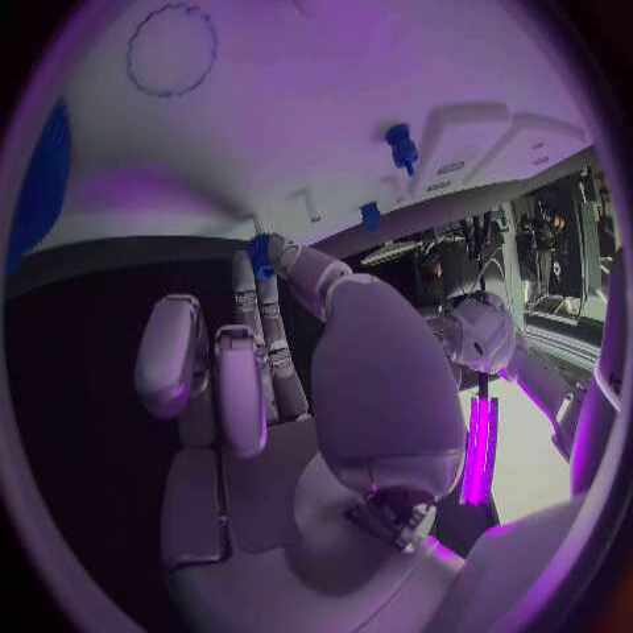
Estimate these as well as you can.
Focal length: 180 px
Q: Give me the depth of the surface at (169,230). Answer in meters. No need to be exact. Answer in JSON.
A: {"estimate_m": 0.09}
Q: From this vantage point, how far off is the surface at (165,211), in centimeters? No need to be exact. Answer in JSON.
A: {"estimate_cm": 7}
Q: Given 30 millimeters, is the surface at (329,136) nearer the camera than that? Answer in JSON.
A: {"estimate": false}
